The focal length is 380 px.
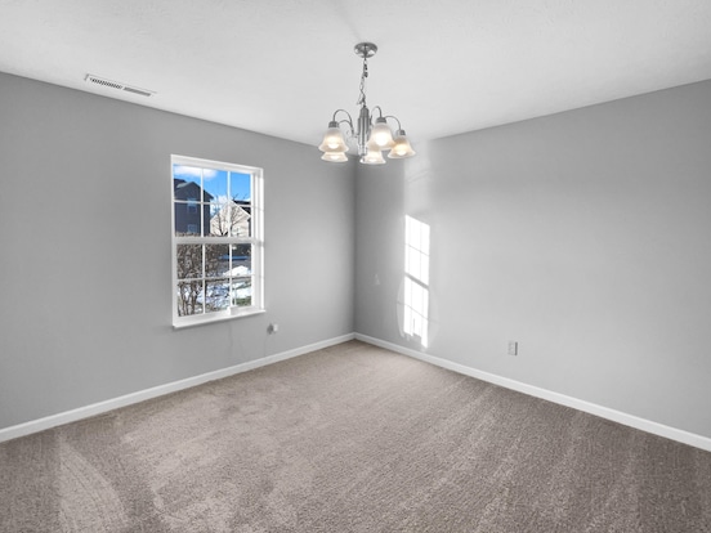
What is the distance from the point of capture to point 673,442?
8.95 feet

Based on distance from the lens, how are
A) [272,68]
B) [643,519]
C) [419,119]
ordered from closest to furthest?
[643,519] < [272,68] < [419,119]

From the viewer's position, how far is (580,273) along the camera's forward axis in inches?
127

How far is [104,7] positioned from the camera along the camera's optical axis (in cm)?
188

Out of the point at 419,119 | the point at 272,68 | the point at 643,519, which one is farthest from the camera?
the point at 419,119

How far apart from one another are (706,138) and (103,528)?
4.36 meters

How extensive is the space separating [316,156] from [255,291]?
1.77 meters

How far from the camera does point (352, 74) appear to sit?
259 cm

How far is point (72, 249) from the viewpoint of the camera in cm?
292

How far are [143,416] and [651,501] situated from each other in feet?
11.5

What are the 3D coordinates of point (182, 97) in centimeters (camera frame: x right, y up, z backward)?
(-137, 134, -304)

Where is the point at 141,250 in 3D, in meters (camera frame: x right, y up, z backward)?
(-1.84, 0.14, -3.27)

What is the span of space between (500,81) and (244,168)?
2.55m

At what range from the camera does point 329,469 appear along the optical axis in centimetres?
238

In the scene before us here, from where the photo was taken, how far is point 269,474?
7.64 feet

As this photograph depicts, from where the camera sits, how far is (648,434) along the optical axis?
2.83 meters

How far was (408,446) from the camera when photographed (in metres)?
2.65

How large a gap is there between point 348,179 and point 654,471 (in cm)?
411

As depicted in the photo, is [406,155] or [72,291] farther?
[72,291]

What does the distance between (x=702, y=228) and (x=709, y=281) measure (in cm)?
37

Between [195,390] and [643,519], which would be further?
[195,390]

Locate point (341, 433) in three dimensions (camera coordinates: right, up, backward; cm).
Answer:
(-10, -126, -282)

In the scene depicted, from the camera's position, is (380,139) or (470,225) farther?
(470,225)
